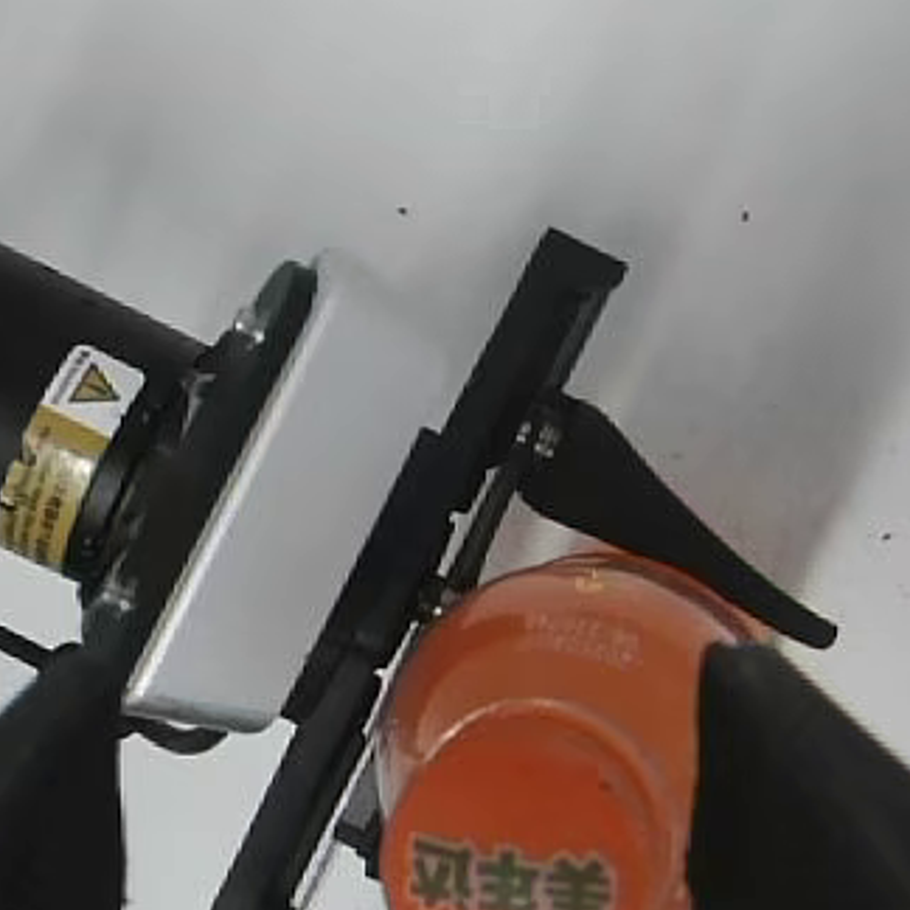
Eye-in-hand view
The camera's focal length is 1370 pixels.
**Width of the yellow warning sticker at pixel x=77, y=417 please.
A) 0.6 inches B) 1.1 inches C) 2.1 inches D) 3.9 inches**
A)

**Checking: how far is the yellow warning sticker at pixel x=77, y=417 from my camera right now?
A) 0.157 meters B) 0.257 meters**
B)

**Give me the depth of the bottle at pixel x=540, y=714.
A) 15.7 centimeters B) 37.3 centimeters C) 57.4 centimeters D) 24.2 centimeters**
A)

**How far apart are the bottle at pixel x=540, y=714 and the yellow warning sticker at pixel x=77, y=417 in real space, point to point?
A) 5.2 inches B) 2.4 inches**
A)

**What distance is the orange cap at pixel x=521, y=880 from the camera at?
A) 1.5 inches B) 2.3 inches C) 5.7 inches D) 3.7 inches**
C)

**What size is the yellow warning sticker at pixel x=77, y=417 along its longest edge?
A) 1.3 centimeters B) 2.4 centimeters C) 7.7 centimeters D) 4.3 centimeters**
D)

